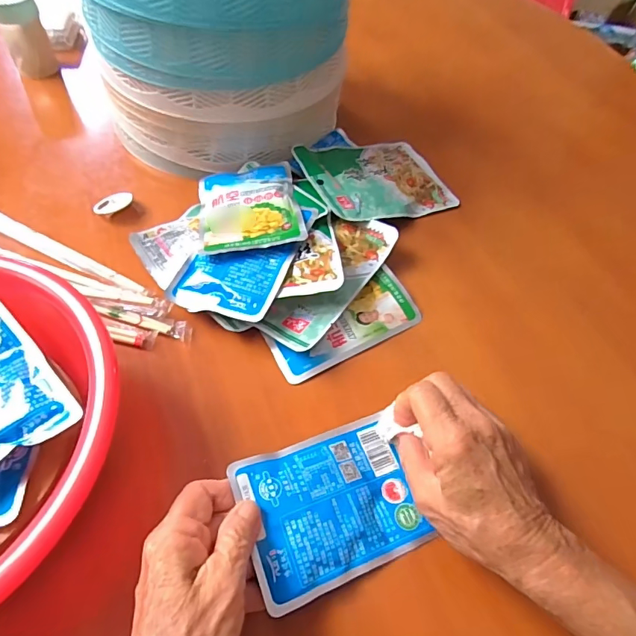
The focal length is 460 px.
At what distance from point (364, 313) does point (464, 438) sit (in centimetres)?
15.0

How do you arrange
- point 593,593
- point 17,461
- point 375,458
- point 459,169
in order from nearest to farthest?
point 593,593 → point 17,461 → point 375,458 → point 459,169

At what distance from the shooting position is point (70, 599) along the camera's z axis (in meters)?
0.267

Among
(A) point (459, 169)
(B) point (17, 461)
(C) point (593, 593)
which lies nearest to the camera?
(C) point (593, 593)

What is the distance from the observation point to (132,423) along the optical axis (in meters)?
0.318

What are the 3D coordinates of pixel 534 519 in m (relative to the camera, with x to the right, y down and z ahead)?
(0.116, 0.108, 0.246)

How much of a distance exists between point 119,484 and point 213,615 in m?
0.120

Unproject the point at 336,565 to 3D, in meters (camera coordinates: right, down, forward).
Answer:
(0.011, 0.148, 0.274)

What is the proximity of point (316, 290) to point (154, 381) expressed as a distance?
13.9cm

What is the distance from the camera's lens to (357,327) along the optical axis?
37.2 centimetres

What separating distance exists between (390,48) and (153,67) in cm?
36.8

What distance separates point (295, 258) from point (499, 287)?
18.6cm

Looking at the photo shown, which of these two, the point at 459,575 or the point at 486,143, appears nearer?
the point at 459,575

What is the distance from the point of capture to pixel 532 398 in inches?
14.03

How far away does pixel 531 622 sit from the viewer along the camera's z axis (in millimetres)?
271

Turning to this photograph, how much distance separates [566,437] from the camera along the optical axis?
342 millimetres

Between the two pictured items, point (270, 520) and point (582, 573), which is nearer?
point (582, 573)

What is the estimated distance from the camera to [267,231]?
0.383 meters

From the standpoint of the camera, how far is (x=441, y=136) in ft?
1.773

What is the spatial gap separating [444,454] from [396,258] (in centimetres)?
21.2

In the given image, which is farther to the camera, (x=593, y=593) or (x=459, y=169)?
(x=459, y=169)

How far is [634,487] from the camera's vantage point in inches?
12.80

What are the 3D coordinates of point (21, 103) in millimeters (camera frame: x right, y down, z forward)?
(-342, -248, 529)
